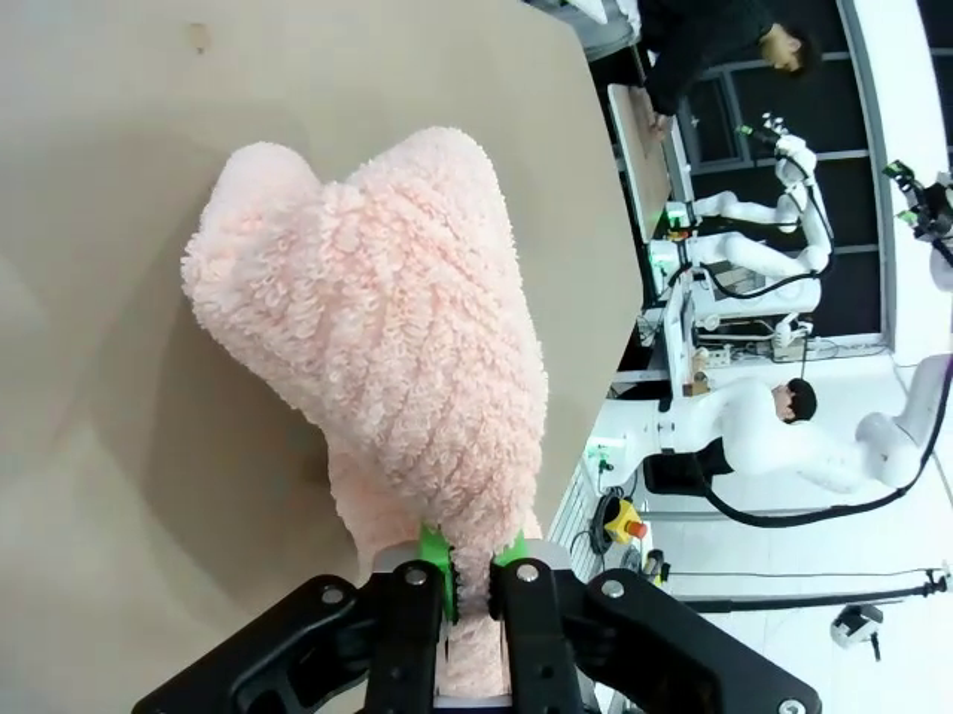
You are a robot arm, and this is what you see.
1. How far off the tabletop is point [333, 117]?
0.0 centimeters
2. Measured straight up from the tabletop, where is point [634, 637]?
19.1 centimeters
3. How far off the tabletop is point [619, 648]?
18.8 centimeters
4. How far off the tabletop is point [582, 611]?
17.9 centimeters
